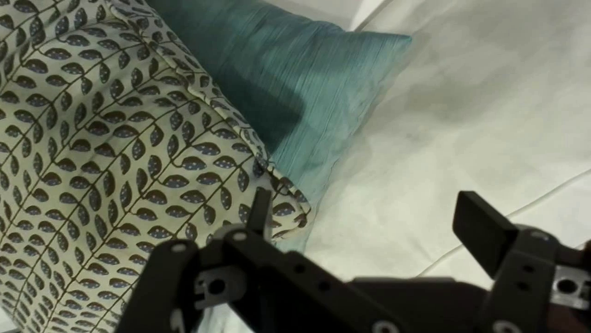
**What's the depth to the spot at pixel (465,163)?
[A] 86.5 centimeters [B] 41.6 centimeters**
B

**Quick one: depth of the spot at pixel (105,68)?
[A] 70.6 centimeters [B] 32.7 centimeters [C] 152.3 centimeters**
B

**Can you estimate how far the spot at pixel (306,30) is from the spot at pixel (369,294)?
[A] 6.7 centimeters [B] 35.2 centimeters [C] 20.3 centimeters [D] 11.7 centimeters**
B

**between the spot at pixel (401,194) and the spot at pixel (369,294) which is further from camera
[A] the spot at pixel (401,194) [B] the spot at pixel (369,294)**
A

